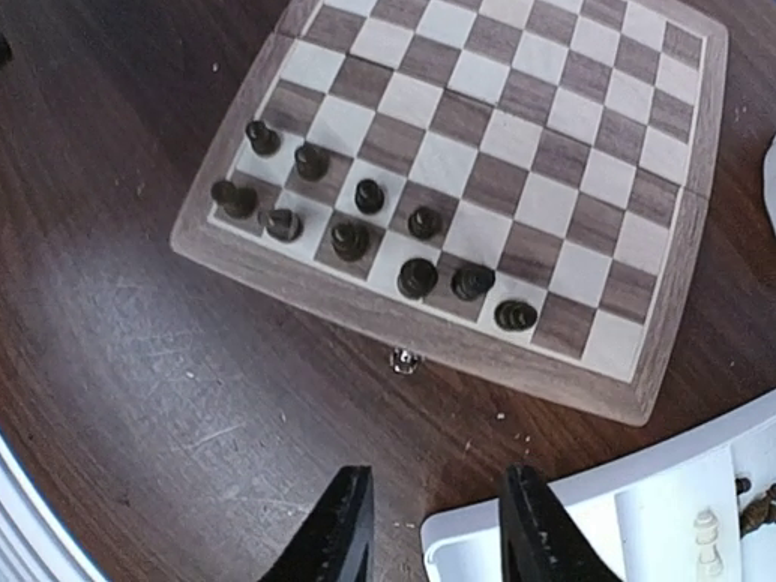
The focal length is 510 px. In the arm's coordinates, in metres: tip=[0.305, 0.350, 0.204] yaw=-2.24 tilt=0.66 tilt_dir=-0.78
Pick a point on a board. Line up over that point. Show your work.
Board: pixel (520, 90)
Going straight down, the gripper lands at: (410, 397)
Error right in the picture ≈ 0.065 m
Error up in the picture ≈ 0.173 m
Picture right, in the arm's axes = (cos(yaw), sin(yaw)) = (cos(-2.24), sin(-2.24)) = (-0.620, -0.784)
Picture up, in the arm's axes = (-sin(yaw), cos(yaw)) = (0.784, -0.620)
Move = error right × picture right + error up × picture up = 0.065 × (-0.620, -0.784) + 0.173 × (0.784, -0.620) = (0.095, -0.158) m
New position = tip + move = (0.305, 0.350) + (0.095, -0.158) = (0.400, 0.192) m
Distance to move = √(0.095² + (-0.158)²) = 0.184 m
Lined up to begin with (within 0.02 m)? 0.184 ≥ 0.02, so no
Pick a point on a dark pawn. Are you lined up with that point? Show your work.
Dark pawn: pixel (239, 200)
Going straight down, the gripper lands at: (410, 397)
Error right in the picture ≈ -0.088 m
Error up in the picture ≈ 0.101 m
Picture right, in the arm's axes = (cos(yaw), sin(yaw)) = (cos(-2.24), sin(-2.24)) = (-0.620, -0.784)
Picture up, in the arm's axes = (-sin(yaw), cos(yaw)) = (0.784, -0.620)
Move = error right × picture right + error up × picture up = -0.088 × (-0.620, -0.784) + 0.101 × (0.784, -0.620) = (0.134, 0.006) m
New position = tip + move = (0.305, 0.350) + (0.134, 0.006) = (0.439, 0.356) m
Distance to move = √(0.134² + 0.006²) = 0.134 m
Lined up (within 0.02 m)? 0.134 ≥ 0.02, so no
